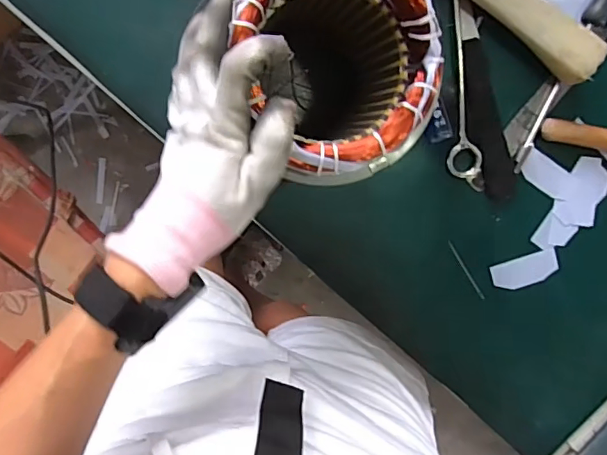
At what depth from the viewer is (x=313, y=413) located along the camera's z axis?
0.409 meters

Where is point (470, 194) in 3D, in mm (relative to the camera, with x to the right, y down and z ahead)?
(165, -34, 509)

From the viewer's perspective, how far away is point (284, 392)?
38.7 centimetres

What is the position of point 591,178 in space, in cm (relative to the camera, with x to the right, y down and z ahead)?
(29.0, -5.0, 52.5)

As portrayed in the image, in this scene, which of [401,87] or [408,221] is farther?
[408,221]

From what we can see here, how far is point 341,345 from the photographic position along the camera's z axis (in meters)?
0.567

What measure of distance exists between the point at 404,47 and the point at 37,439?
315 millimetres

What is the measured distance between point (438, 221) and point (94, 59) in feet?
1.189

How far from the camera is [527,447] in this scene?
573 millimetres

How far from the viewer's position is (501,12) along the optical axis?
0.448m

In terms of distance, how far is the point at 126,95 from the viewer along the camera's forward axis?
0.439 meters

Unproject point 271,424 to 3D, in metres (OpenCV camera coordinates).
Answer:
(-0.022, 0.133, 0.346)

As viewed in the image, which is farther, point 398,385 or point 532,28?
point 398,385

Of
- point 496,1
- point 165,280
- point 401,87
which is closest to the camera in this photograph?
point 165,280

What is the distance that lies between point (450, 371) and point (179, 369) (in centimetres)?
27.3

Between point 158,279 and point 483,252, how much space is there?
1.187ft

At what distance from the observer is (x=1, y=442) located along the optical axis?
9.57 inches

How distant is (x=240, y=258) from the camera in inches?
43.16

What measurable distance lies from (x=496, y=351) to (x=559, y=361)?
0.074m

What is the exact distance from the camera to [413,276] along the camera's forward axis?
1.690ft

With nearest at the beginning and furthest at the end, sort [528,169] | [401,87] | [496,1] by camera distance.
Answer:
[401,87] < [496,1] < [528,169]

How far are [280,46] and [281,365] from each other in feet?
0.872

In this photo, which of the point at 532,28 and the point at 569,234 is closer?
the point at 532,28
